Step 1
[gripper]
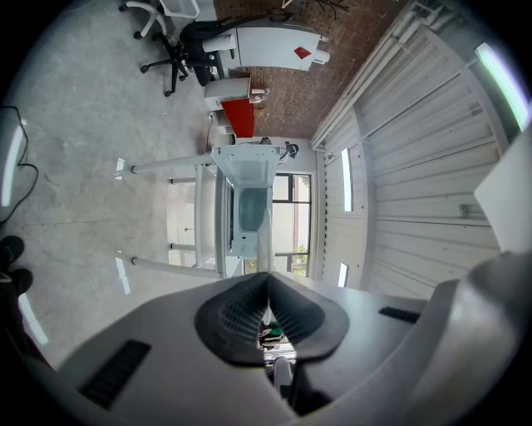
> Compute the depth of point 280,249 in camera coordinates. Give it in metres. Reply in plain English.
About 3.91 m.
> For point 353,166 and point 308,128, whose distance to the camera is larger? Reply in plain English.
I'd go with point 308,128.
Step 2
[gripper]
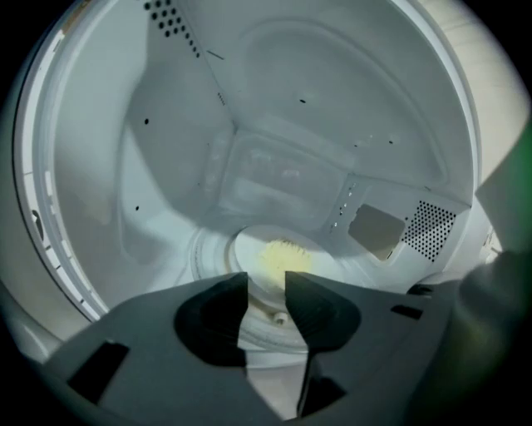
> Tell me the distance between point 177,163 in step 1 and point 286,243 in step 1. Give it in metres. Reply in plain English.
~3.75 m
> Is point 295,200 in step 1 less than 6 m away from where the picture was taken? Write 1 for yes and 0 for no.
1
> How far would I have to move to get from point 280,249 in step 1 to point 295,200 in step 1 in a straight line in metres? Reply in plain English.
The distance is about 1.65 m.
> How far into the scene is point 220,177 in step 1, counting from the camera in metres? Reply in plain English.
0.66 m, roughly.
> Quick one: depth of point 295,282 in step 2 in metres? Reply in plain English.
It's roughly 0.07 m from the lens.
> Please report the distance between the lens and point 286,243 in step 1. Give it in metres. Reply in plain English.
Around 3.94 m.
